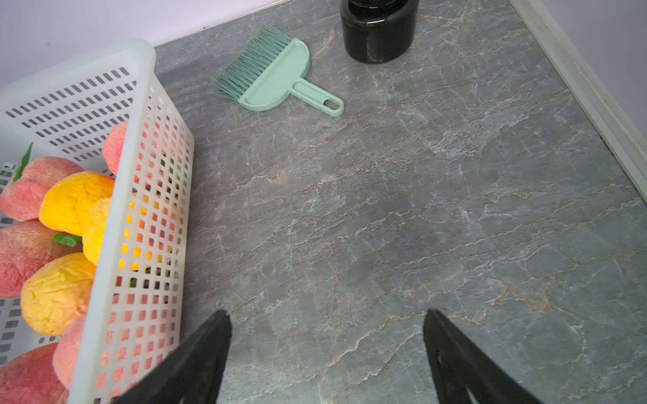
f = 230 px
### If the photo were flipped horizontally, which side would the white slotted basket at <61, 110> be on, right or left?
right

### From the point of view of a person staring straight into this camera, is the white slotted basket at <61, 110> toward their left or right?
right

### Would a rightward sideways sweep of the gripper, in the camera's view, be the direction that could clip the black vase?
yes

